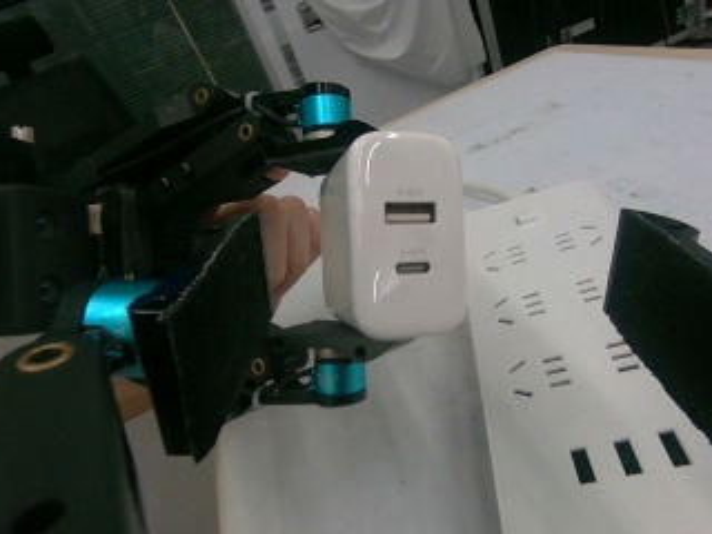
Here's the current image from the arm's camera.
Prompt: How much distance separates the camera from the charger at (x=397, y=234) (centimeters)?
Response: That's 10.8 cm.

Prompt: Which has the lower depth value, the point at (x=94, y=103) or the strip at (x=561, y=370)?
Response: The strip at (x=561, y=370) is closer.

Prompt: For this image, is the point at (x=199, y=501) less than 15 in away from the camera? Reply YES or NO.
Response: YES

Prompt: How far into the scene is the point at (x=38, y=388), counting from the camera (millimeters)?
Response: The depth is 63 mm.

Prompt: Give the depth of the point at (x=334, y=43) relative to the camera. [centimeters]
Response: The camera is 169.3 cm from the point at (x=334, y=43).

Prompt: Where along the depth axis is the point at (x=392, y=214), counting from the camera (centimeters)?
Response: I'd say 10.9 cm.

